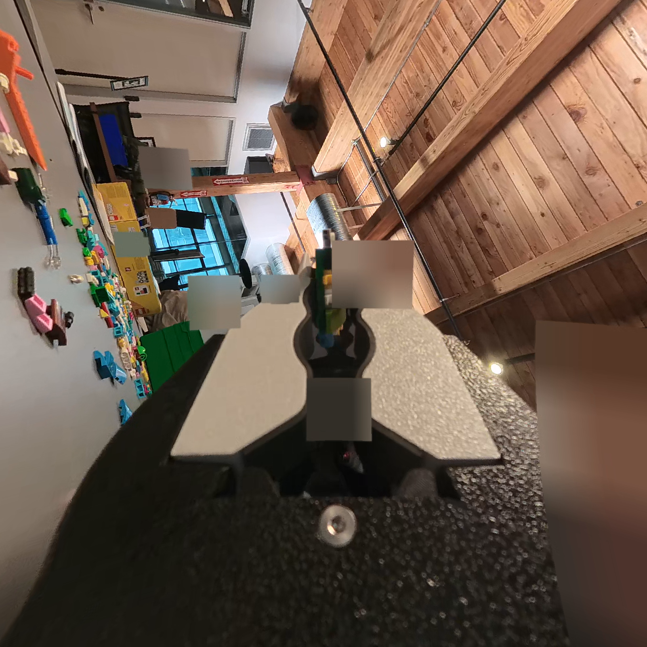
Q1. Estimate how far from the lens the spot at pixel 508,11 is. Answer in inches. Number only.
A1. 84.1

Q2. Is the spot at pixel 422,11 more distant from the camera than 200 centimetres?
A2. yes

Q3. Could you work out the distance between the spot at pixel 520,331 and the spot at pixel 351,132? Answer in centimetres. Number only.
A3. 295.9

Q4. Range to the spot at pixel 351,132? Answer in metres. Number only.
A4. 3.759

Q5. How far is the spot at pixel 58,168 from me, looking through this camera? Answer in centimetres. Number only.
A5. 29.8

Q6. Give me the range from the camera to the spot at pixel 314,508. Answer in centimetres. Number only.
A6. 5.4

